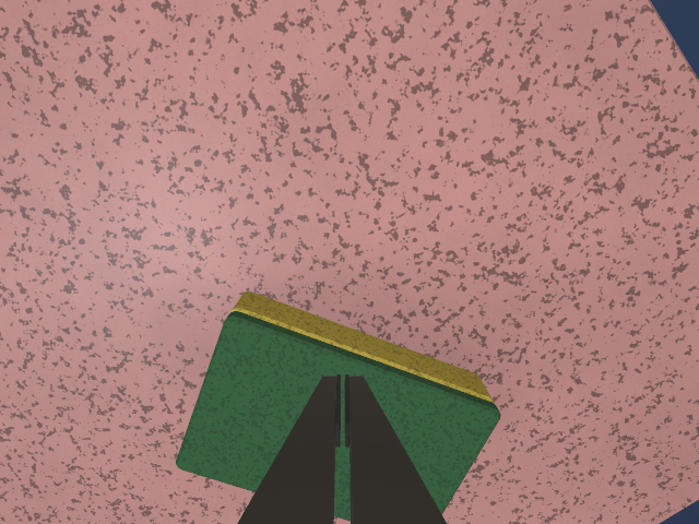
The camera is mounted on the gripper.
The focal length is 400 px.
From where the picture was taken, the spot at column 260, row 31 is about 128 mm away.
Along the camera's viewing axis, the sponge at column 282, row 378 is 135 mm out.
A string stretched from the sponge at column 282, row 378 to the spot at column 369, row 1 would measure 126 mm.
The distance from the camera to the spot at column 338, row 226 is 146 mm.
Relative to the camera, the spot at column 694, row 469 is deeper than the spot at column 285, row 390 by 44 mm.
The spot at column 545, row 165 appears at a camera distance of 141 mm.
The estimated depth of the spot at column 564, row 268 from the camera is 152 mm.
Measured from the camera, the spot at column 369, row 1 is 126 mm away.
